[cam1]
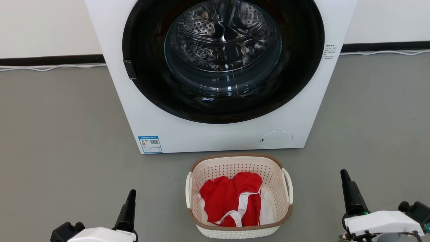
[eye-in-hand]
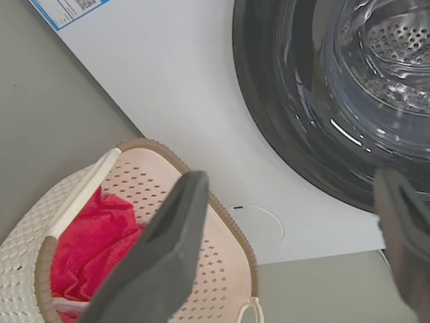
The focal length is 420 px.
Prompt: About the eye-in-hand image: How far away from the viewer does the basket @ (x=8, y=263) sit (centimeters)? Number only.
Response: 43.5

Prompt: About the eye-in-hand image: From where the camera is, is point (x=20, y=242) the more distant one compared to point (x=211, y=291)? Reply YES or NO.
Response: NO

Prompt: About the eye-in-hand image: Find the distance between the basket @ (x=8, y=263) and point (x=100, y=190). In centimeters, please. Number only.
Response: 17.6

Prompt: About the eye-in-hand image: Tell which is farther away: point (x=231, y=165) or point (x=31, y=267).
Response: point (x=231, y=165)

